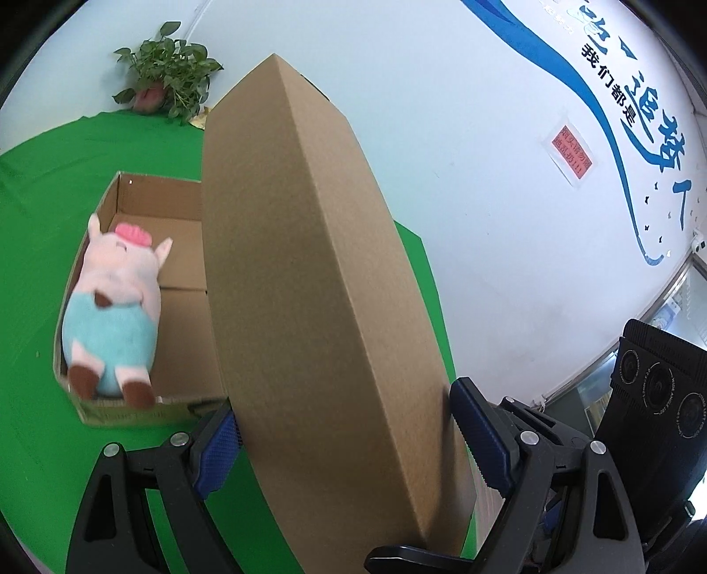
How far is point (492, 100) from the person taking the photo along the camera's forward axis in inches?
29.40

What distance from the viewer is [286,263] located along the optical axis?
85 millimetres

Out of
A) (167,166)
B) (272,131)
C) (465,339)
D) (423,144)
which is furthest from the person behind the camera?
(465,339)

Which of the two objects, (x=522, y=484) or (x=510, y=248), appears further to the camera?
(x=510, y=248)

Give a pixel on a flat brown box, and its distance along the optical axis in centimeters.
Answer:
[309, 287], 8.1 centimeters

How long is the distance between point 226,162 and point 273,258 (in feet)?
0.206

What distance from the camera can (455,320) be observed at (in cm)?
141.9

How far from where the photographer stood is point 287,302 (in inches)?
3.29

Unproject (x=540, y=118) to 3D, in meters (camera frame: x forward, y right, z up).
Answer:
(0.739, 0.797, 0.780)

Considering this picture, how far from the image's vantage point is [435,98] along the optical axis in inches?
31.05

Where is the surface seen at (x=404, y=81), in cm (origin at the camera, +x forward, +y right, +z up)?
(76.4, 19.7, 83.9)

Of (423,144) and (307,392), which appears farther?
(423,144)

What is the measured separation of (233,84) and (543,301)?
74.45 inches

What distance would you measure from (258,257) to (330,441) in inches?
2.56

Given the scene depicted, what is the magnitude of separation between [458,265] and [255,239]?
4.146ft

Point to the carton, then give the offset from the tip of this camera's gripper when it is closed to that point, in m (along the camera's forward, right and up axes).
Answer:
(133, 194), offset (0.208, -0.390, 0.228)

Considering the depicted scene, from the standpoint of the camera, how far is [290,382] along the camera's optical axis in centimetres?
8.1

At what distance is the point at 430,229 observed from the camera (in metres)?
1.139

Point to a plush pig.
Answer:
(115, 314)

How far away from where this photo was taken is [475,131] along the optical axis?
0.844m

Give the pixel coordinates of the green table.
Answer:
(31,247)
